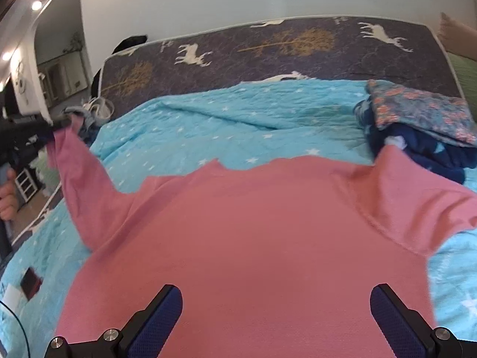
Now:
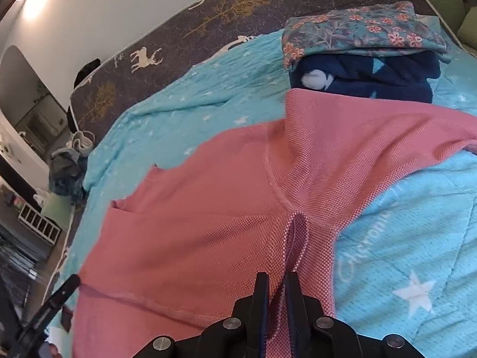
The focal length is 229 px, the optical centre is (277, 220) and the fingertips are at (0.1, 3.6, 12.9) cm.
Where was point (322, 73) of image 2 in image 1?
[403, 140]
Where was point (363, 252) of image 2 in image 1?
[439, 276]
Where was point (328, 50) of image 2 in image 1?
[414, 125]
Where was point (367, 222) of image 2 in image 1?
[438, 257]
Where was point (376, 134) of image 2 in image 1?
[437, 199]
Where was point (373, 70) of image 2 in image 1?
[435, 151]
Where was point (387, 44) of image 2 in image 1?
[453, 135]
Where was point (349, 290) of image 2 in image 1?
[436, 299]
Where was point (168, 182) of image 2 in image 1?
[234, 181]
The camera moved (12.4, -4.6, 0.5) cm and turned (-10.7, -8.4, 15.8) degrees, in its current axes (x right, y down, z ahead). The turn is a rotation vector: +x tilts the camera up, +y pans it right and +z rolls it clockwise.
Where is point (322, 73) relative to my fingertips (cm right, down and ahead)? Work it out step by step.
Match in image 1: (403, 140)
Lens distortion: too large to triangulate
Depth ≈ 22.5 cm
Right of the camera ≈ 5.4 cm
Down from the camera ≈ -17.4 cm
Offset = (right, down, depth) - fingertips = (5.4, -17.4, 22.5) - (0.1, 3.6, 12.9) = (5.3, -21.0, 9.6) cm
If I closed now, would that point be between the fingertips? no
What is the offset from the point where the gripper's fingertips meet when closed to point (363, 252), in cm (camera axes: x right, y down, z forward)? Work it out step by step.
Match in image 1: (439, 276)
Lens distortion: too large to triangulate
Depth ≈ 14.6 cm
Right of the camera ≈ 5.9 cm
Down from the camera ≈ 2.2 cm
Offset = (right, down, depth) - fingertips = (5.9, 2.2, 14.6) - (0.1, 3.6, 12.9) = (5.8, -1.4, 1.7) cm
If I closed now, would that point be between the fingertips? no
